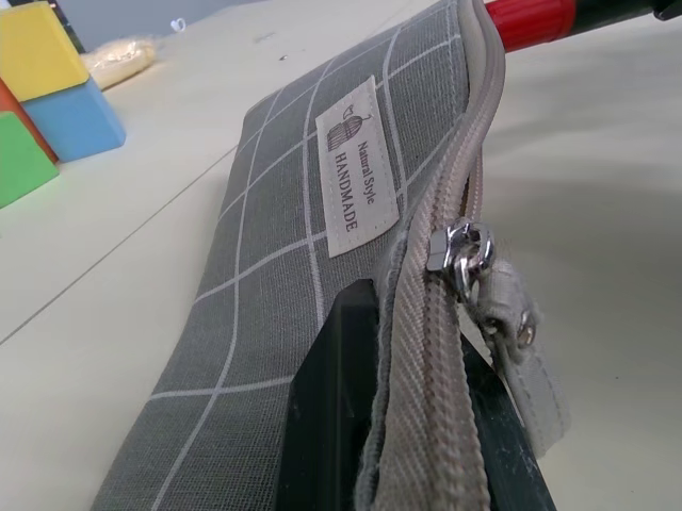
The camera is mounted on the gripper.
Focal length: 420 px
(1) depth of the spot at pixel column 508, row 152
Answer in a sentence.
Solution: From the lens, the spot at pixel column 508, row 152 is about 20.0 centimeters away.
(2) depth of the spot at pixel column 308, row 115
Answer in a sentence.
Solution: From the lens, the spot at pixel column 308, row 115 is about 16.1 centimeters away.
(3) depth of the spot at pixel column 301, row 138
Answer in a sentence.
Solution: From the lens, the spot at pixel column 301, row 138 is about 15.6 centimeters away.
(4) depth of the spot at pixel column 659, row 148
Answer in a sentence.
Solution: From the lens, the spot at pixel column 659, row 148 is about 17.7 centimeters away.
(5) depth of the spot at pixel column 581, row 478
Answer in a sentence.
Solution: From the lens, the spot at pixel column 581, row 478 is about 9.2 centimeters away.
(6) depth of the spot at pixel column 338, row 175
Answer in a sentence.
Solution: From the lens, the spot at pixel column 338, row 175 is about 13.1 centimeters away.
(7) In three-dimensional space, how far apart are the spot at pixel column 679, row 127 and the spot at pixel column 659, row 148? Answer in a sentence.
Solution: The segment joining the spot at pixel column 679, row 127 and the spot at pixel column 659, row 148 has a length of 2.2 centimeters.
